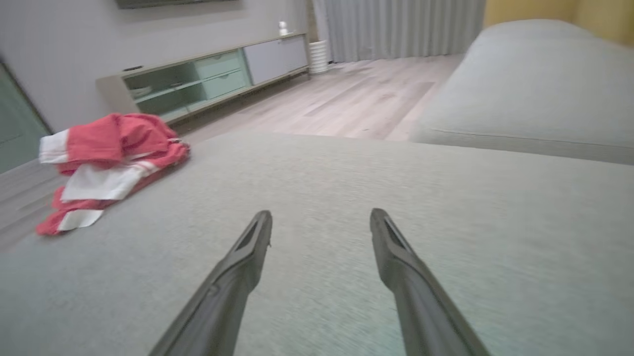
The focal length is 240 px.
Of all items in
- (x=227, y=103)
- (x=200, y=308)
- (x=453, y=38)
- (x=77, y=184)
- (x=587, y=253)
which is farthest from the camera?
(x=453, y=38)

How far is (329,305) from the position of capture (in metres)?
0.161

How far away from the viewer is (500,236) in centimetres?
17.7

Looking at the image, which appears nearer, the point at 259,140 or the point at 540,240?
the point at 540,240

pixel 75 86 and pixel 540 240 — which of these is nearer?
pixel 540 240

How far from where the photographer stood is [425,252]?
0.178m

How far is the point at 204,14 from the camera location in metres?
2.072

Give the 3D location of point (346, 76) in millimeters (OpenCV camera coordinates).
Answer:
(330, -1361, 2723)

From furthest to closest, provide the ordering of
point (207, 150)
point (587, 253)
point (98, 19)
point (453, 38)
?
point (453, 38)
point (98, 19)
point (207, 150)
point (587, 253)

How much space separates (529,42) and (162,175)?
4.299ft

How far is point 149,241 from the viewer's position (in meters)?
0.257

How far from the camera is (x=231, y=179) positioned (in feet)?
1.089

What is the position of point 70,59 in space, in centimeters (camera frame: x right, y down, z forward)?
(-159.3, -89.6, 147.9)

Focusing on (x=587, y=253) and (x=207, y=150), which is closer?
(x=587, y=253)

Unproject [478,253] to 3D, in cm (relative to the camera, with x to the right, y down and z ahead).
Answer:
(11.3, 3.9, 16.9)

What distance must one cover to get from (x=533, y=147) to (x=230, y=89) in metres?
2.190

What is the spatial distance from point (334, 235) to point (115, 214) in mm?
310

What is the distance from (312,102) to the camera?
2063 millimetres

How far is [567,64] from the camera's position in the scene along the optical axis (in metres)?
0.593

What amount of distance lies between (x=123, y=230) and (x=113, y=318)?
0.427 feet

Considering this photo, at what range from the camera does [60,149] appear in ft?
1.029

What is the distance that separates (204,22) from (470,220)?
8.858ft

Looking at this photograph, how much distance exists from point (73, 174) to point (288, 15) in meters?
3.216
